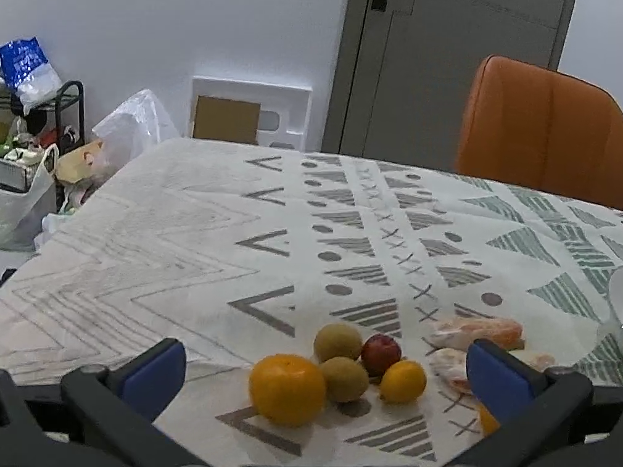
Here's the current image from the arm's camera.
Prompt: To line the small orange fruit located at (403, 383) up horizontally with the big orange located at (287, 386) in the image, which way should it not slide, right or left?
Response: right

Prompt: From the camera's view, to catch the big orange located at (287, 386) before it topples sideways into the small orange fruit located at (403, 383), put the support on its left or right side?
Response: right

